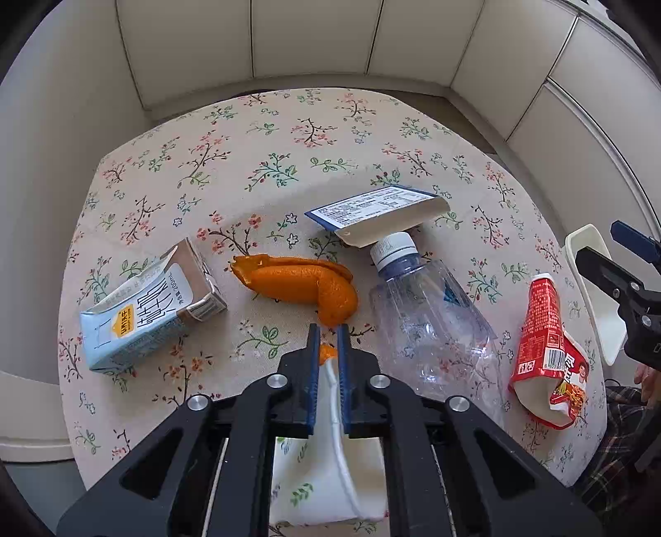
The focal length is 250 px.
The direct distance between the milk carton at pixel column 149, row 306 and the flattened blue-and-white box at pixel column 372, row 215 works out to 6.4 inches.
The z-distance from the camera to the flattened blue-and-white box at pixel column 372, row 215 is 6.3 inches.
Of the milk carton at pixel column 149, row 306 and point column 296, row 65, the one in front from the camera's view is the milk carton at pixel column 149, row 306.
